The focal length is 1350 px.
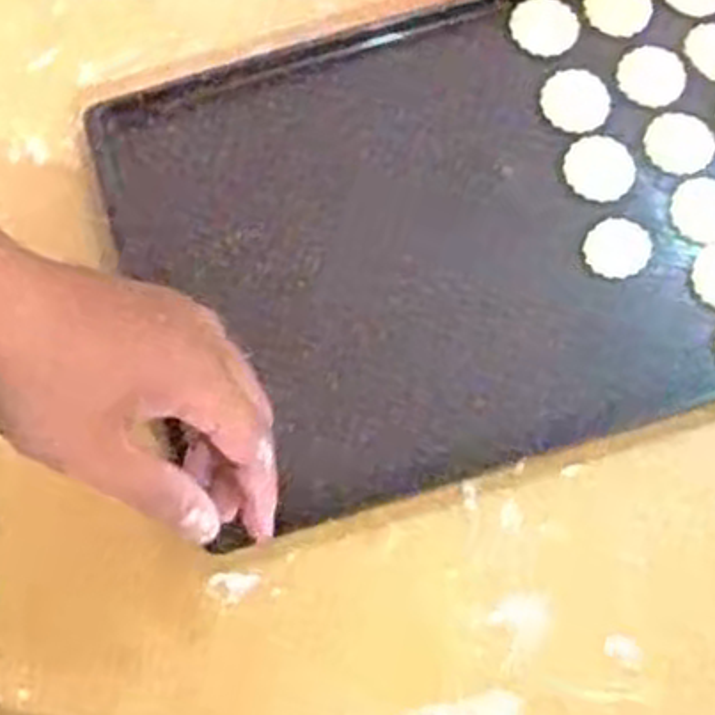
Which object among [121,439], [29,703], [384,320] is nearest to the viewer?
[121,439]

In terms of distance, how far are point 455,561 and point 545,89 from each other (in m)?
0.25

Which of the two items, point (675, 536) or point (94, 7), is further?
point (94, 7)

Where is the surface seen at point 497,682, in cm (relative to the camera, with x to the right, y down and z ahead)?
(6.4, 14.7, 62.2)

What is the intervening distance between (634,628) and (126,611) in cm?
23.3

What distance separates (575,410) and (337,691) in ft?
0.57

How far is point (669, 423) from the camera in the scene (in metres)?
0.65

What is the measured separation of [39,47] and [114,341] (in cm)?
27.3

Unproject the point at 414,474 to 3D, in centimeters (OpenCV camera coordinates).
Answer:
(2.7, 5.6, 65.1)

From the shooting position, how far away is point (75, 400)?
0.49 m

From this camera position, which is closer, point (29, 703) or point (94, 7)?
point (29, 703)

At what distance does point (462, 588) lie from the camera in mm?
631

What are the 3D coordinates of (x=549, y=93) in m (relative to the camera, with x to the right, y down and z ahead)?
(0.100, -0.138, 0.699)

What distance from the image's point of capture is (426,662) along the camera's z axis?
623 mm

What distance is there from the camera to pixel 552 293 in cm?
67.2

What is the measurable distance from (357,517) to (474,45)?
259 mm

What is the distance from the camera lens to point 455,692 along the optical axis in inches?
24.39

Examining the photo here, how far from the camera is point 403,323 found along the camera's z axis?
673 mm

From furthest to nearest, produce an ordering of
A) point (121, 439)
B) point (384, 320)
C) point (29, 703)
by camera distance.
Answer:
point (384, 320) > point (29, 703) > point (121, 439)

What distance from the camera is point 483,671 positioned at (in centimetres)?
62.3

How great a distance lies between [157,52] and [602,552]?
34.1cm

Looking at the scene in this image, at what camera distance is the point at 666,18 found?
0.71 metres

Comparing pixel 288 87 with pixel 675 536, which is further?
pixel 288 87
